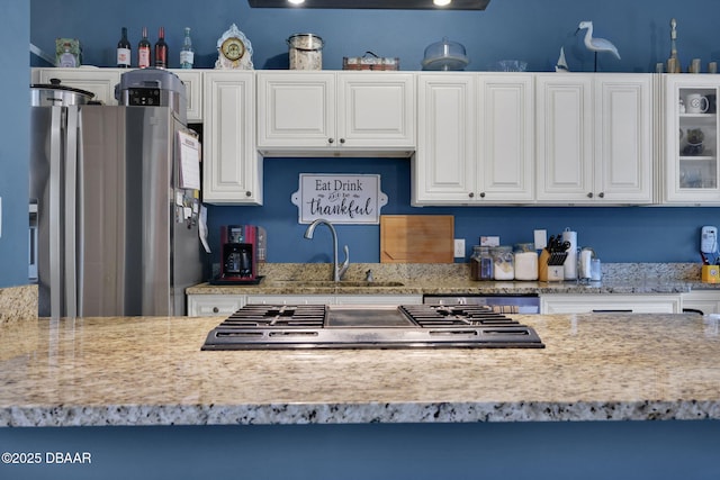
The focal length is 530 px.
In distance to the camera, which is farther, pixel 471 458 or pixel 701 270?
pixel 701 270

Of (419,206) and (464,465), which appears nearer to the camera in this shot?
(464,465)

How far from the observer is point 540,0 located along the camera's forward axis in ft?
11.9

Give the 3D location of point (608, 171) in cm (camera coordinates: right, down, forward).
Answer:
(150, -41, 323)

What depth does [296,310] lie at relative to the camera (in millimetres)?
1520

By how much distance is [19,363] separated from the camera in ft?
3.09

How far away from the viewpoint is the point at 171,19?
3539mm

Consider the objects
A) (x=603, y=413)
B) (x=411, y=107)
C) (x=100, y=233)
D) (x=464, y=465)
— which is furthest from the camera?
(x=411, y=107)

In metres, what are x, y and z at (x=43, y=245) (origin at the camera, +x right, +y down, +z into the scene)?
(-1.52, 0.03, 2.57)

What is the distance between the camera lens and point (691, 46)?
364cm

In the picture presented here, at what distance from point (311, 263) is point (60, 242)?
150 centimetres

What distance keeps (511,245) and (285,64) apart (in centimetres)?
194

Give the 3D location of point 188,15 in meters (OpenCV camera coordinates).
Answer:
(-1.14, -1.49, 3.55)

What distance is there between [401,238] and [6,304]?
247cm

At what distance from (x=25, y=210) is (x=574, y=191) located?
282 centimetres

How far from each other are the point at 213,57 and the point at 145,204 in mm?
1396

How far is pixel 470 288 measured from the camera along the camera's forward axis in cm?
287

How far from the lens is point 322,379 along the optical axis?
2.75 feet

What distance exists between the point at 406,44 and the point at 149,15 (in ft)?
5.64

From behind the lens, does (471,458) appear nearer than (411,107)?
Yes

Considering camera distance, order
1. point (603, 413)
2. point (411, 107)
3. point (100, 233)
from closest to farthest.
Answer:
point (603, 413)
point (100, 233)
point (411, 107)

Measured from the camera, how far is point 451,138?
3.20 m

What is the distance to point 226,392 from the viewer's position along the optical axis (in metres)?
0.76
